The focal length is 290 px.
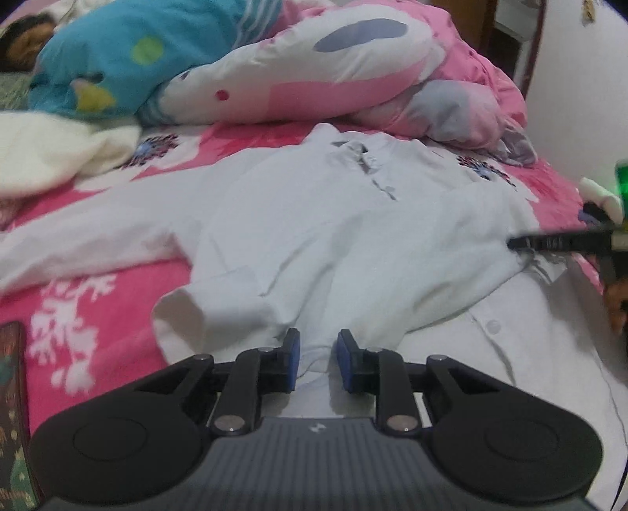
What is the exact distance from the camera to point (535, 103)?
1452 mm

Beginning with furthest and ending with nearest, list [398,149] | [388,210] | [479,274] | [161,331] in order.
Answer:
[398,149], [388,210], [479,274], [161,331]

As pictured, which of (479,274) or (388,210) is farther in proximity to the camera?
(388,210)

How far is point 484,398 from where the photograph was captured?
68 mm

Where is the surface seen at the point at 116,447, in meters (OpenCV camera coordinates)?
(-0.046, 0.041, 0.046)

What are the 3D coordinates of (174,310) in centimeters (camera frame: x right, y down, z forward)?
(-7.4, 2.1, 13.9)

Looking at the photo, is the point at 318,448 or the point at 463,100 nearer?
the point at 318,448

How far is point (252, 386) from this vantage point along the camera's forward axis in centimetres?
7.9

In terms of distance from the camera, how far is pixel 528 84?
146.6cm

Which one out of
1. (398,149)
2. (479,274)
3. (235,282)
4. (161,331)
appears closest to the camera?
(161,331)

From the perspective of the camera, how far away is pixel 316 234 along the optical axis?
0.693 ft

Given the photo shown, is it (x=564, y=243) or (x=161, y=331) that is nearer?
(x=161, y=331)

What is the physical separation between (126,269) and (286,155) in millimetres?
228

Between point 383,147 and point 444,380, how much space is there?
418 mm

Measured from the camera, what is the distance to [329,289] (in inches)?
7.53

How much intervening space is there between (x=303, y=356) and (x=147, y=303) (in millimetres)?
108

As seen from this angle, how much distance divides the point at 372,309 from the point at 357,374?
7.7cm

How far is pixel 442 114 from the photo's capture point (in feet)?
1.558

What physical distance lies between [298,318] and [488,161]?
594 millimetres

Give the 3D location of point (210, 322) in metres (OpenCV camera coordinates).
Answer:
(-0.053, 0.026, 0.140)

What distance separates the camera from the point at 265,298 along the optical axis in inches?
6.49

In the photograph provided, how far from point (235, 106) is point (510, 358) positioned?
47.7cm

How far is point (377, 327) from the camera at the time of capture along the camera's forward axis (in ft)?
0.558
